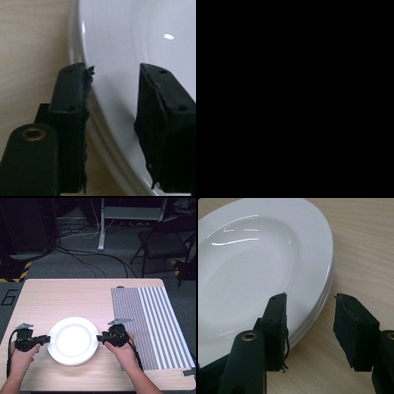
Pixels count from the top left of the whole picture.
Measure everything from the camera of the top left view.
### Give the depth of the surface at (125, 87) relative to the camera.
12.3 centimetres.

### Are the camera and the surface at (180, 128) more than 20 centimetres apart? True or false?
False.

### Camera-to-surface at (139, 26) range?
16.7 centimetres.

### How far does the camera sit from the surface at (94, 72)?
11.5 centimetres.

### Looking at this photo, what's the depth of the surface at (98, 68)?
12.1 centimetres.

